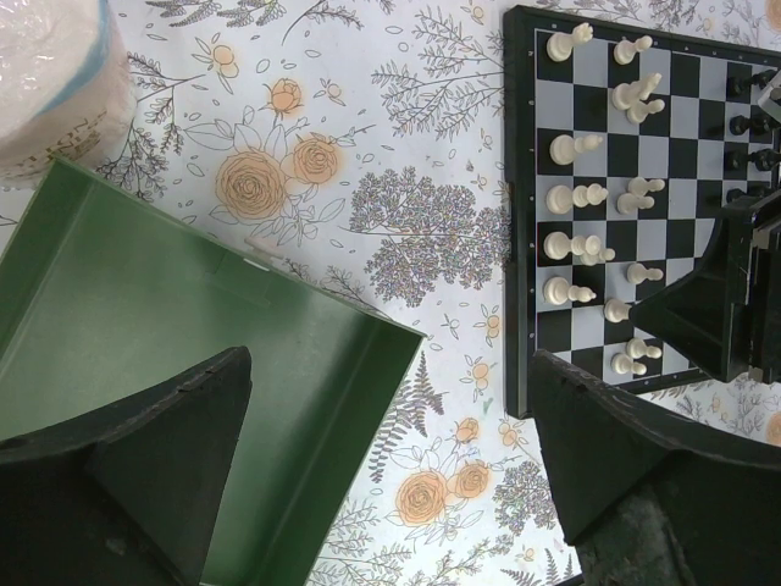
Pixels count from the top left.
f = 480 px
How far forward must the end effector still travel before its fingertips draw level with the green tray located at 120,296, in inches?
Around 3.2 inches
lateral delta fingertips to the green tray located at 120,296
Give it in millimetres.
143 millimetres to the left
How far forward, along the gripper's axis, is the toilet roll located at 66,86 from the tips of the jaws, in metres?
Around 0.066 metres
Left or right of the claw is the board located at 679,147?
Right
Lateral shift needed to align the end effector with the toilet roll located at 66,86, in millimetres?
103 millimetres to the left
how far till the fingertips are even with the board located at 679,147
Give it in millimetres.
Around 251 millimetres
